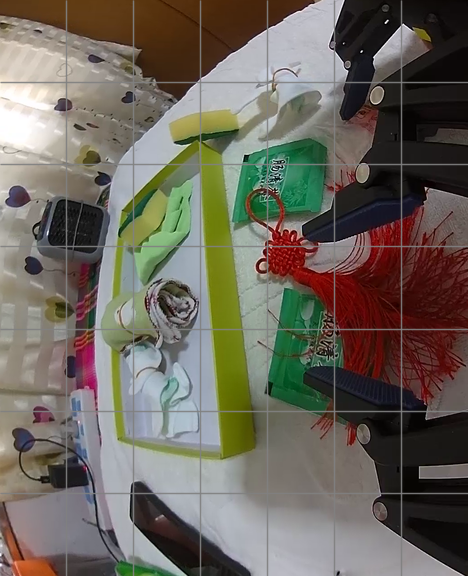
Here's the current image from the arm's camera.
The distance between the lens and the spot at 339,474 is 129 mm.
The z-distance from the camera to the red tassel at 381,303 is 128 mm.
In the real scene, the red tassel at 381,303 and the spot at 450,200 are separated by 79 mm, point to point.
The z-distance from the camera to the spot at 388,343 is 126 mm.
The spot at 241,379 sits 182 mm from the camera.
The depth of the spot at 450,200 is 120 mm.
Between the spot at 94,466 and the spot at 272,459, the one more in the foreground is the spot at 272,459.
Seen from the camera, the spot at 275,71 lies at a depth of 202 mm.
